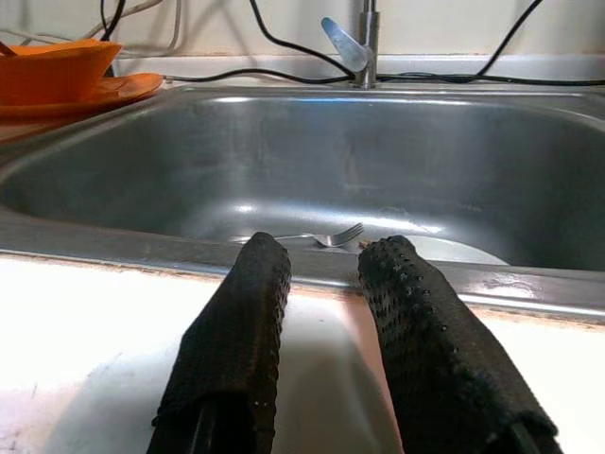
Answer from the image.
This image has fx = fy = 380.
By my estimate, the spot at 236,156 is 20.3 inches from the camera.
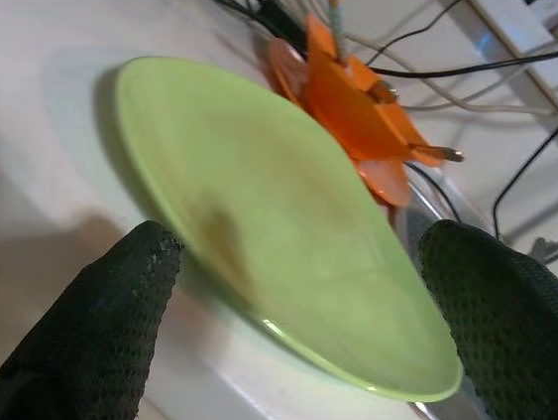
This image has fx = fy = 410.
By my estimate, the spot at 323,384 is 7.1 inches from the camera.
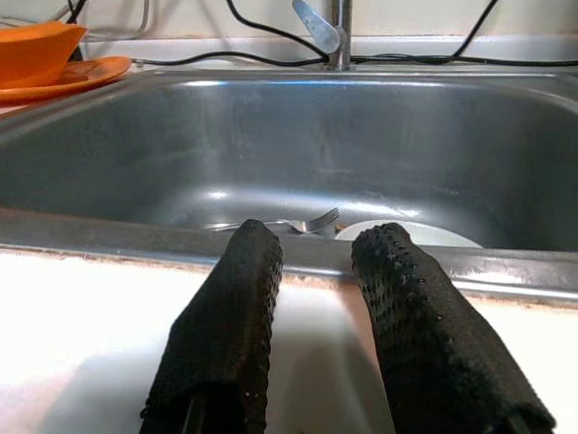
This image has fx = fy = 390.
By my estimate, the spot at 545,60 is 19.4 inches from the camera.
